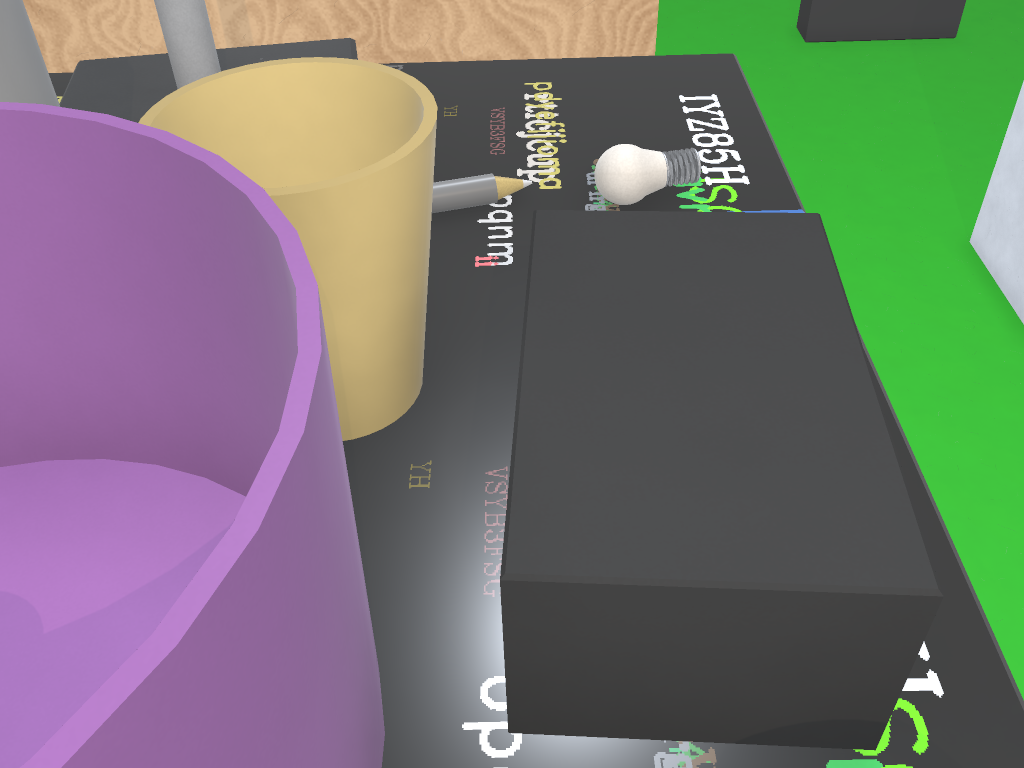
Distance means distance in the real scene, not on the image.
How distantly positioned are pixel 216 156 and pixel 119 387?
0.080m

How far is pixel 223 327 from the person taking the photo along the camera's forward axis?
0.190m

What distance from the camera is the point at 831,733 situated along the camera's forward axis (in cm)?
17.8

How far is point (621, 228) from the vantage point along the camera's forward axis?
229 millimetres

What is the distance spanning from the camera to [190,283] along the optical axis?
190 millimetres

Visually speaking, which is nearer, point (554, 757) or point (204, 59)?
point (554, 757)

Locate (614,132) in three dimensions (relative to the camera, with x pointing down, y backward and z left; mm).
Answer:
(-95, -369, -39)

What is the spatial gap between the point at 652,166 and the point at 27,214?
193 mm

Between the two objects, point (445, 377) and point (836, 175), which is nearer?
point (445, 377)

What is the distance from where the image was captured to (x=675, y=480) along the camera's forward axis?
168mm

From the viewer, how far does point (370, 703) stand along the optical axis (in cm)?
16.7

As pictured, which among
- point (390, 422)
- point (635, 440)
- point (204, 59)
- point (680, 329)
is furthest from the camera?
point (204, 59)

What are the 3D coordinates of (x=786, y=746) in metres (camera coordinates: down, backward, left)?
(0.068, -0.183, -0.052)

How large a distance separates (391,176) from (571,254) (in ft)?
0.151

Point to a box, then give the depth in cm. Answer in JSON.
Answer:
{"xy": [703, 491], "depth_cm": 16.6}

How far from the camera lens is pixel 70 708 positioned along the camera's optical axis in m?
0.188

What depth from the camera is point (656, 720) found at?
0.588ft

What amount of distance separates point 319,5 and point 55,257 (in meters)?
0.567
